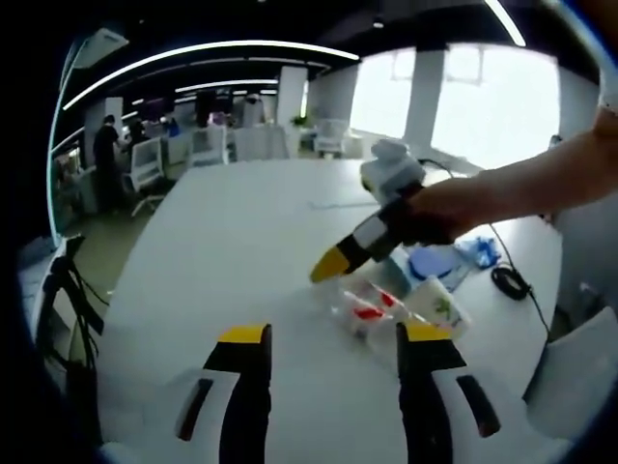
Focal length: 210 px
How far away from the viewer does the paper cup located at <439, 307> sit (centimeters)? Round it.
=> roughly 20 cm
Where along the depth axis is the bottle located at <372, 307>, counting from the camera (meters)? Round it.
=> roughly 0.20 m
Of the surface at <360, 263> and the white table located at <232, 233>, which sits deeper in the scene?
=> the white table located at <232, 233>
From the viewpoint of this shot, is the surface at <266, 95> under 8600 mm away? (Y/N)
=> Y
